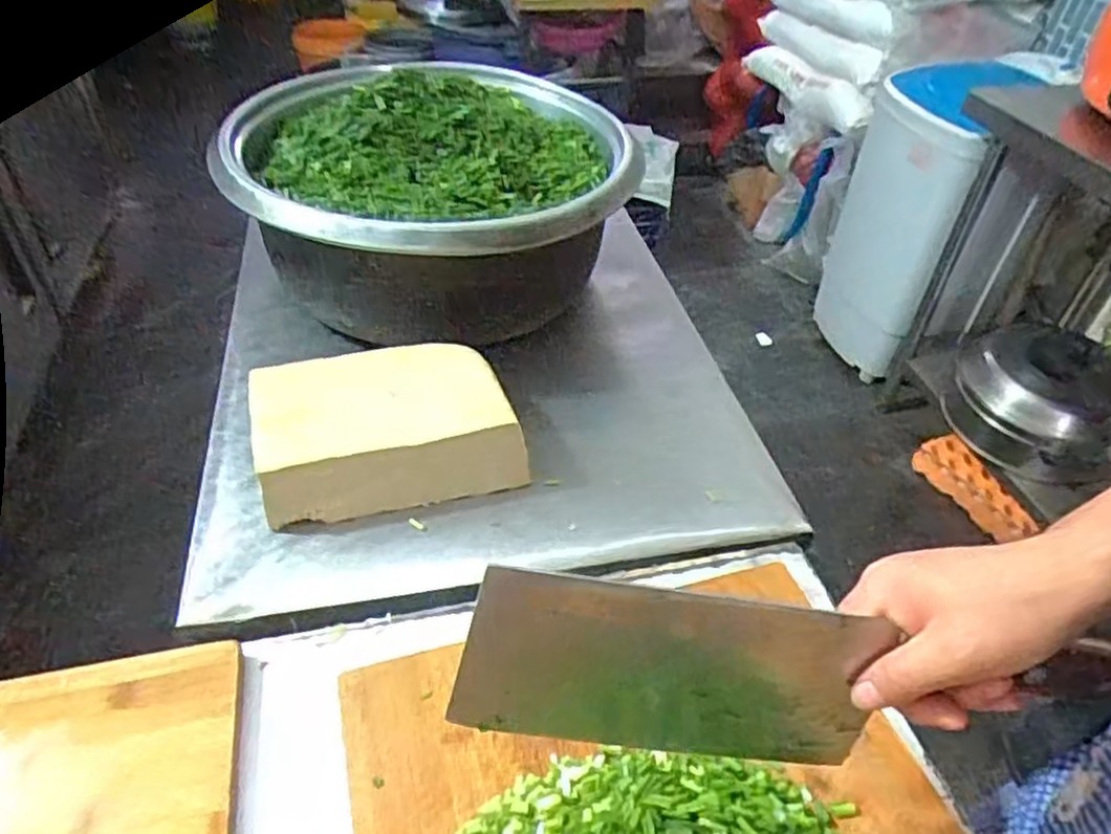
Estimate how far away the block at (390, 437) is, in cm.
62.8
